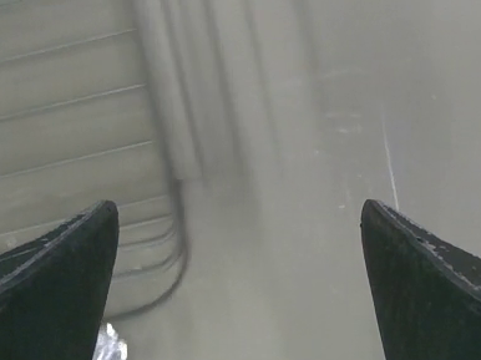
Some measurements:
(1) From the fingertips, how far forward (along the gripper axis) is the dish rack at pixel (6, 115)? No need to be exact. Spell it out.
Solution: Eleven centimetres.
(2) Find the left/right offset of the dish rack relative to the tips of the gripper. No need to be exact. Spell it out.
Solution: Left by fourteen centimetres.
